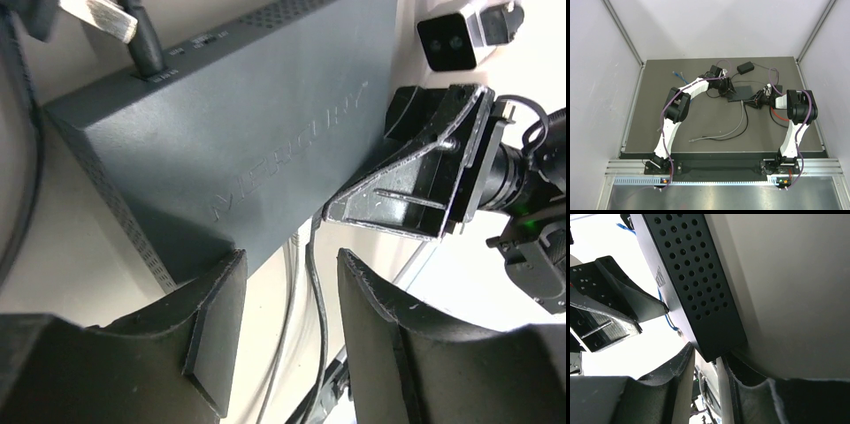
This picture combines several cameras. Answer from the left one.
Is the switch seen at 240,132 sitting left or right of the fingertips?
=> left
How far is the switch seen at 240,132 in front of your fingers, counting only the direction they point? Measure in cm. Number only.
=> 1.4
